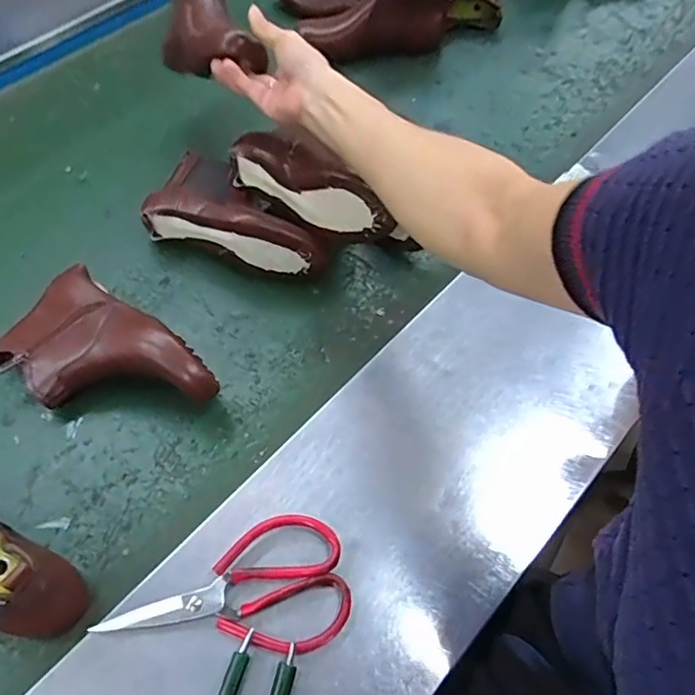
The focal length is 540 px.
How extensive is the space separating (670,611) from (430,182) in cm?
32.4

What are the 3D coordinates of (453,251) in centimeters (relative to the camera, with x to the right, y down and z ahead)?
(7.7, -6.9, 42.2)

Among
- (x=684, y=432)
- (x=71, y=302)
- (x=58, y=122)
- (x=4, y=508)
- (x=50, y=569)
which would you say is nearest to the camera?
(x=684, y=432)

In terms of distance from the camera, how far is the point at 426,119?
0.854 meters

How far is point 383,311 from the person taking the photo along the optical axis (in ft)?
2.057

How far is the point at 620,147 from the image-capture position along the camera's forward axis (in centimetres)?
77.1

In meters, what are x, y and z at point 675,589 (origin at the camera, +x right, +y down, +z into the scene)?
(0.128, 0.096, 0.212)

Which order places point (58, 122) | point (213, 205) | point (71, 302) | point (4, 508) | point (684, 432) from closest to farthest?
point (684, 432) → point (4, 508) → point (71, 302) → point (213, 205) → point (58, 122)

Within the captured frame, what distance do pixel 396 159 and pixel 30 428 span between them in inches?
17.33

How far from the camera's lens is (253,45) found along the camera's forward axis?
22.61 inches

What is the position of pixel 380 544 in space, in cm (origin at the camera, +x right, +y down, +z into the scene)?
(2.8, 17.4, 46.0)

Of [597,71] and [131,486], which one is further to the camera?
[597,71]

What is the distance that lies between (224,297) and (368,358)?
194 mm

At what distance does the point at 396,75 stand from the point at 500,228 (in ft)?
1.939

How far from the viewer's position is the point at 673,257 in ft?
0.746

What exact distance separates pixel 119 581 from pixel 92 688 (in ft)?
0.280

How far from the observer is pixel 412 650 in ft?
1.357

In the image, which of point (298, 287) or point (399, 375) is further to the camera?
point (298, 287)

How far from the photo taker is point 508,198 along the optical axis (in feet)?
1.267

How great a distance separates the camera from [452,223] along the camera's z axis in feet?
1.364

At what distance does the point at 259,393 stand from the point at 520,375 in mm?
267

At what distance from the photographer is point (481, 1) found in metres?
0.949

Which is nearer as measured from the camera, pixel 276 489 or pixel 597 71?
pixel 276 489
